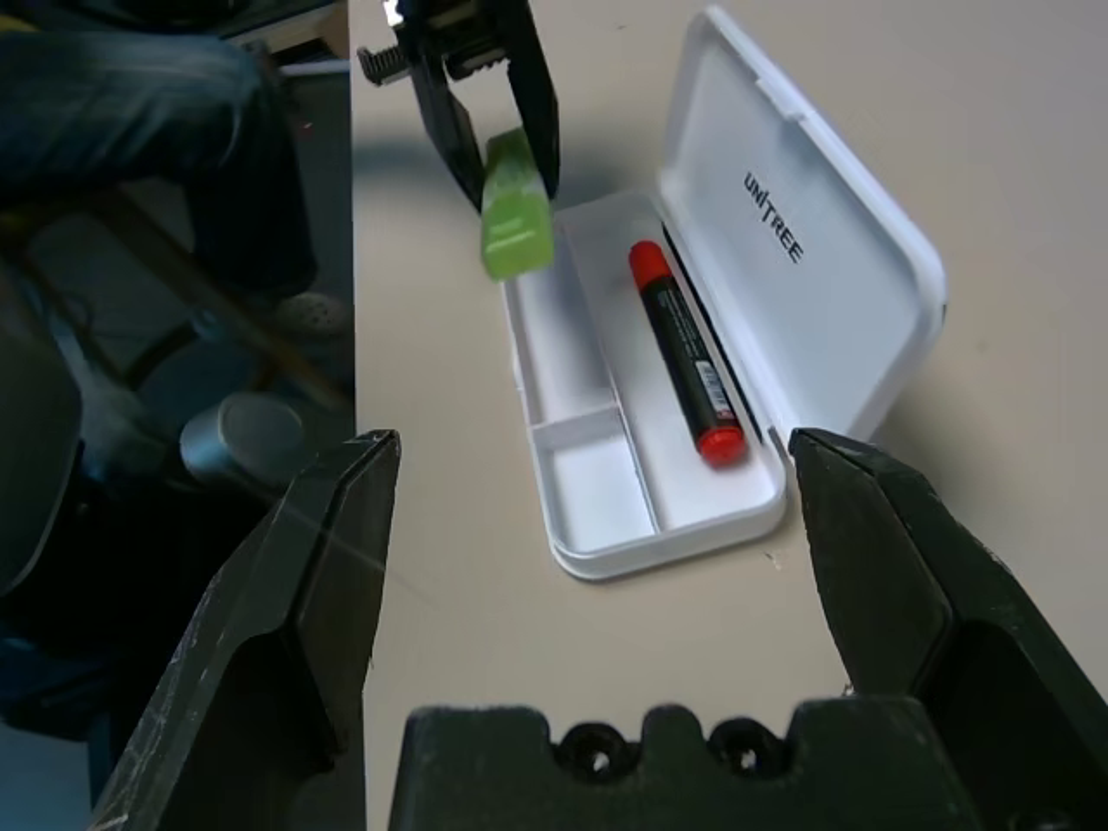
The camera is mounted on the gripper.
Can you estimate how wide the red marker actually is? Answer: about 1.6cm
